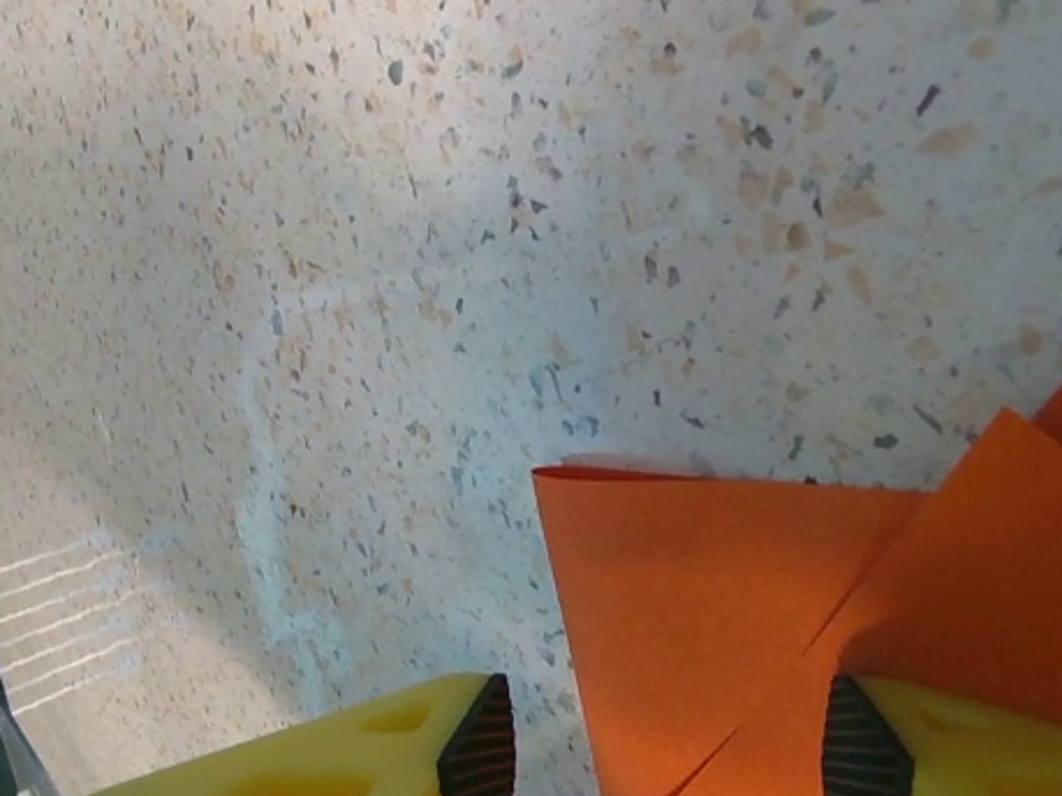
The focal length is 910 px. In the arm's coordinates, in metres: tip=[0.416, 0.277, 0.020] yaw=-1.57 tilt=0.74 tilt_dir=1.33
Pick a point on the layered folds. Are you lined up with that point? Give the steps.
Layered folds: pixel (727, 607)
Spot straight below the gripper: (736, 672)
Gap right in the image ≈ -0.001 m
Gap up in the image ≈ 0.008 m
Image right, in the arm's axes = (cos(yaw), sin(yaw)) = (cos(-1.57), sin(-1.57)) = (0.001, -1.000)
Image up, in the arm's axes = (-sin(yaw), cos(yaw)) = (1.000, 0.001)
Move = gap right × image right + gap up × image up = -0.001 × (0.001, -1.000) + 0.008 × (1.000, 0.001) = (0.008, 0.001) m
New position = tip + move = (0.416, 0.277) + (0.008, 0.001) = (0.424, 0.278) m
Distance to move = √(0.008² + 0.001²) = 0.008 m
Lined up (within 0.02 m)? 0.008 < 0.02, so yes
